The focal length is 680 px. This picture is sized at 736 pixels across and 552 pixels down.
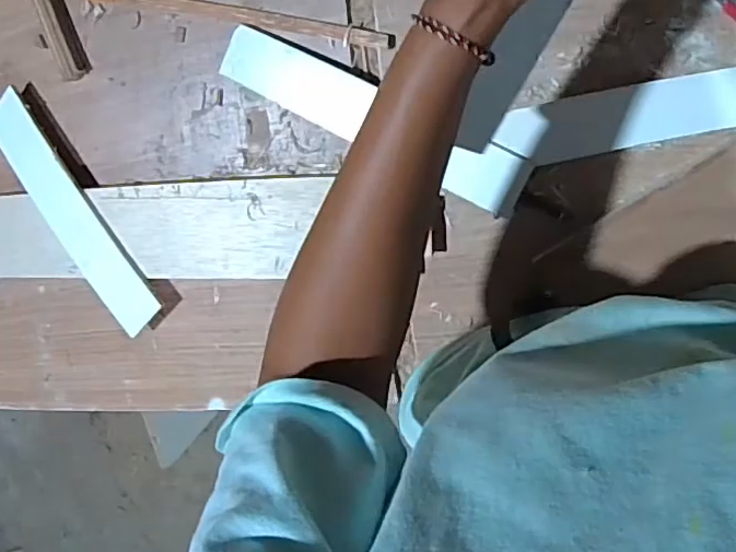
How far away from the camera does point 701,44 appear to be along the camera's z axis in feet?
1.431

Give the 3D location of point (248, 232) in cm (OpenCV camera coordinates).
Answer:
(-9.8, -3.5, 54.5)

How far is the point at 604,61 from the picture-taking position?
46.2 cm

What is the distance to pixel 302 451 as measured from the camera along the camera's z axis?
0.273m

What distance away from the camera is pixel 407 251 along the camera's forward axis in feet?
1.051

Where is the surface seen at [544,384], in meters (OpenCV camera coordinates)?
(0.075, 0.047, 0.281)

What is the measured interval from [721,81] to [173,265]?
464 mm

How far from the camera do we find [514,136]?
18.83 inches

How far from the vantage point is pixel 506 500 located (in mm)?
236

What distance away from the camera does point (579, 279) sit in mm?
493

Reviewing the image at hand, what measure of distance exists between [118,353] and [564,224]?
439 millimetres

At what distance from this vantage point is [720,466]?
221 mm

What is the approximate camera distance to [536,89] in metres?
0.476

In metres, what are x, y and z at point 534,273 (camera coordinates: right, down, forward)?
(0.126, -0.002, 0.500)
